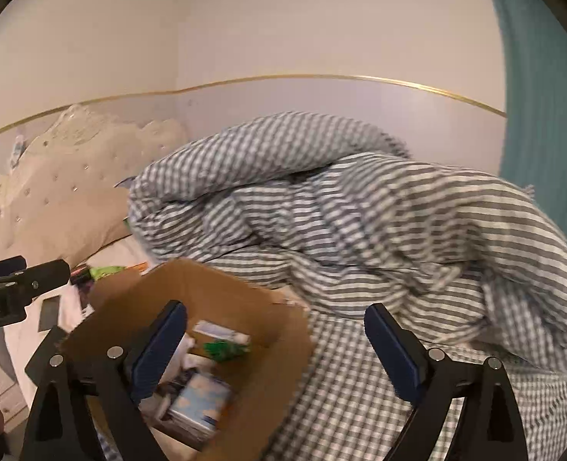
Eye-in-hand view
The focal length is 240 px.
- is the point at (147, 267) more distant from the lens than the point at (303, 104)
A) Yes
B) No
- B
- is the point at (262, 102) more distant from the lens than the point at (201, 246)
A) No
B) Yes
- B
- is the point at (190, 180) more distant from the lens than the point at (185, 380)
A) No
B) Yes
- B
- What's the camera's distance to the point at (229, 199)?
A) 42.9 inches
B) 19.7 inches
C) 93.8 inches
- B
